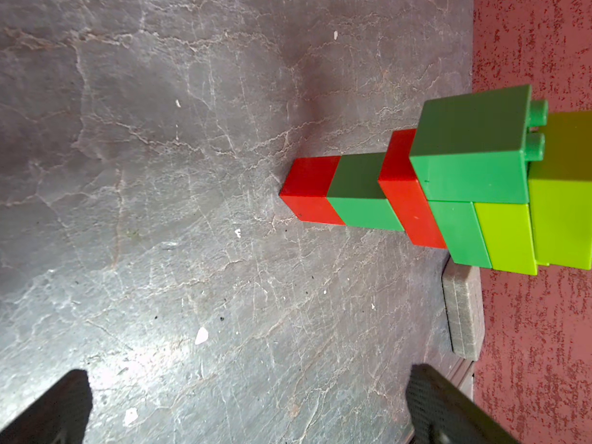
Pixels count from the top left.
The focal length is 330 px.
[INFO] required TCP move to reach the green block at column 473, row 149: 3.4 inches to the right, 1.9 inches up and 2.3 inches forward
[INFO] required TCP move to reach the lime brick at column 502, row 220: 4.5 inches to the right, 0.6 inches up and 2.5 inches forward
